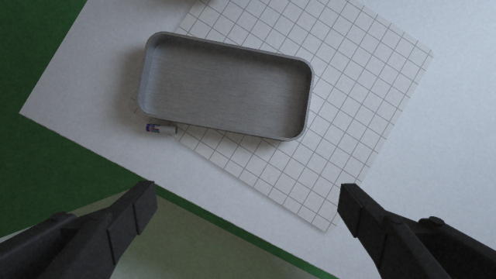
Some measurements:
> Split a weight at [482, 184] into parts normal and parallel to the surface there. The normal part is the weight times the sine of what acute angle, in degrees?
~90 deg
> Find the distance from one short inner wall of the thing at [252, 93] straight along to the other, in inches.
~11 inches
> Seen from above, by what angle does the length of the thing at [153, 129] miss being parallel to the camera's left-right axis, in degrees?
~6 deg
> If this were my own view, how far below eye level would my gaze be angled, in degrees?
~86 deg
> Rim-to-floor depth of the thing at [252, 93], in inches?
~1 inch
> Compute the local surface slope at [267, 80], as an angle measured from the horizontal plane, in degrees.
~0 deg
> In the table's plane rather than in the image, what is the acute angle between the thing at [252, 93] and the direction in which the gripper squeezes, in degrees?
~9 deg
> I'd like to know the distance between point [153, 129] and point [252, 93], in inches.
~7 inches
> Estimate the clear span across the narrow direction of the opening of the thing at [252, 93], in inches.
~5 inches
